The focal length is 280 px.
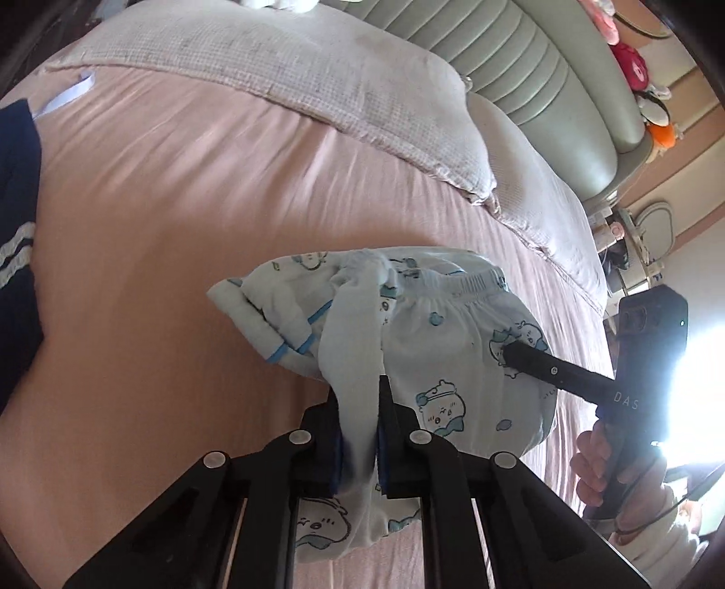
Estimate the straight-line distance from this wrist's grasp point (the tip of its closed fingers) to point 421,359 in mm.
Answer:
53

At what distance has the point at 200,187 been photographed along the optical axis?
0.526ft

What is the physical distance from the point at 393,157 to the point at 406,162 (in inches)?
0.66

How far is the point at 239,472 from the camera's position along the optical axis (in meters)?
0.063

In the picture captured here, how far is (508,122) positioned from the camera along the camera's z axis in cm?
44.2

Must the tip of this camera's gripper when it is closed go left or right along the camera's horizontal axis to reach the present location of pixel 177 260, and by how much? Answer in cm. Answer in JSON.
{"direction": "left", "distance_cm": 10.9}

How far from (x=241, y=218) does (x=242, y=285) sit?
0.069m

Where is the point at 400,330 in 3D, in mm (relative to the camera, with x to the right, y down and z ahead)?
(25, 14, 166)

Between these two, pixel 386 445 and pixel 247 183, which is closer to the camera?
pixel 386 445

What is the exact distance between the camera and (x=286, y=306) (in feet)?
0.413

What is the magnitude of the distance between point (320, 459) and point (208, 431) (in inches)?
3.40

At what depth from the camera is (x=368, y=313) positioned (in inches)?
4.75

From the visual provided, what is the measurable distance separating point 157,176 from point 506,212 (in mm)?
404

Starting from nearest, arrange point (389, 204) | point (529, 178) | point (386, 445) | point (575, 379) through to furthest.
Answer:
point (386, 445)
point (575, 379)
point (389, 204)
point (529, 178)

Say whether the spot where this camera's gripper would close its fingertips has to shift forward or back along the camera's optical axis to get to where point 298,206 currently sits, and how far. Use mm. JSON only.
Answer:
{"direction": "forward", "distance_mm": 68}

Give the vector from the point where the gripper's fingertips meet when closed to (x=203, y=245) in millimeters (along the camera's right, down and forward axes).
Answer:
(-97, -74, 23)

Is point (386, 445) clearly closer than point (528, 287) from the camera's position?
Yes

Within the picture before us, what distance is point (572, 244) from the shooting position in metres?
0.454

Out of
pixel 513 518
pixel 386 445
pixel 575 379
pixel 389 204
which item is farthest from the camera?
pixel 389 204

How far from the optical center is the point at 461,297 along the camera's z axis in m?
0.191

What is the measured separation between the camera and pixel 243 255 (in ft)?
0.542

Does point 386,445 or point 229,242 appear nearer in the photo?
point 386,445

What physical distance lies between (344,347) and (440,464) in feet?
0.196

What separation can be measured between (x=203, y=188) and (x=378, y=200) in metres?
0.154

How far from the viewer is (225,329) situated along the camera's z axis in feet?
0.478

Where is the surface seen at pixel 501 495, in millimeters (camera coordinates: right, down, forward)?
(37, 48, 53)

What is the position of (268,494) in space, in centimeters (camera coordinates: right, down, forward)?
(-2.2, 4.5, 5.4)
